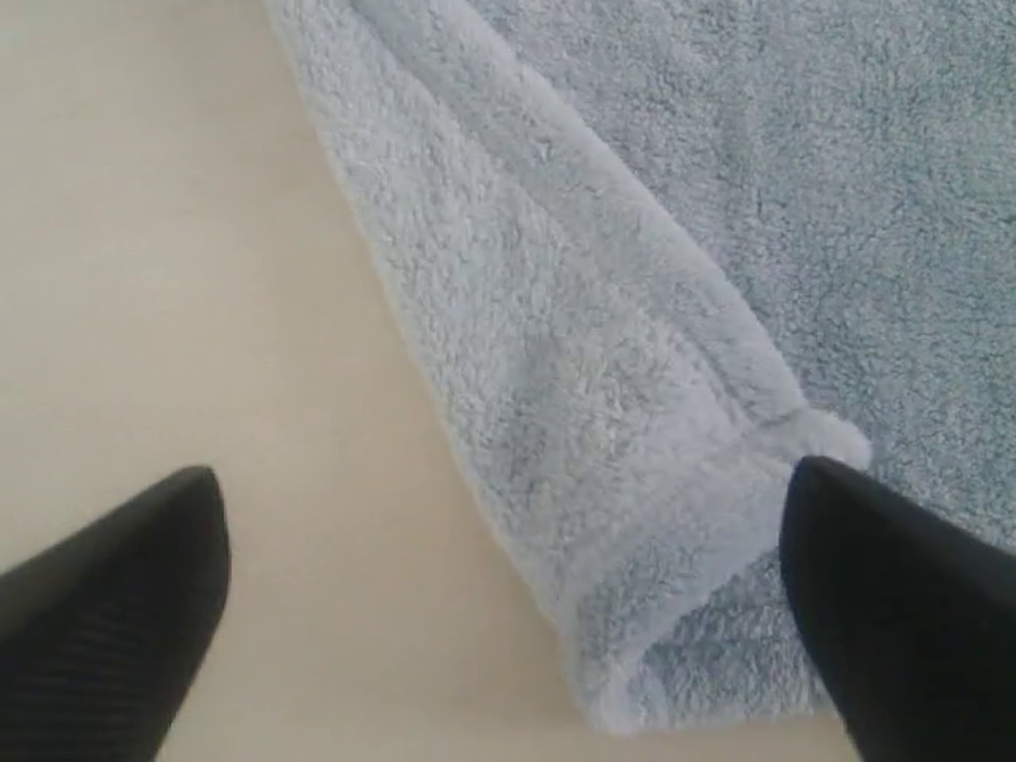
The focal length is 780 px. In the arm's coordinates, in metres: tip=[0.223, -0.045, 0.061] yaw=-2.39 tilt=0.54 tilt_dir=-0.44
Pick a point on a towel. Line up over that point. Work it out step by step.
Towel: pixel (629, 419)
Going straight down, the gripper lands at: (577, 517)
Error right in the image ≈ 0.013 m
Error up in the image ≈ 0.023 m
Image right, in the arm's axes = (cos(yaw), sin(yaw)) = (cos(-2.39), sin(-2.39)) = (-0.731, -0.683)
Image up, in the arm's axes = (-sin(yaw), cos(yaw)) = (0.683, -0.731)
Move = error right × image right + error up × image up = 0.013 × (-0.731, -0.683) + 0.023 × (0.683, -0.731) = (0.006, -0.026) m
Target = tip + move = (0.223, -0.045) + (0.006, -0.026) = (0.229, -0.071) m
Length of the move = √(0.006² + (-0.026)²) = 0.027 m
Lined up before moving (within 0.02 m)? 0.027 ≥ 0.02, so no
